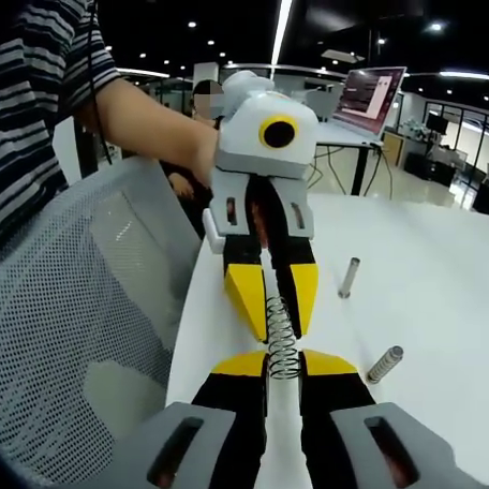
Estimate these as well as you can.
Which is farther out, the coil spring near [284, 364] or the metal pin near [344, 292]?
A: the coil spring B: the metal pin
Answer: B
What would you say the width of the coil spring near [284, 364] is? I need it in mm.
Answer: 15 mm
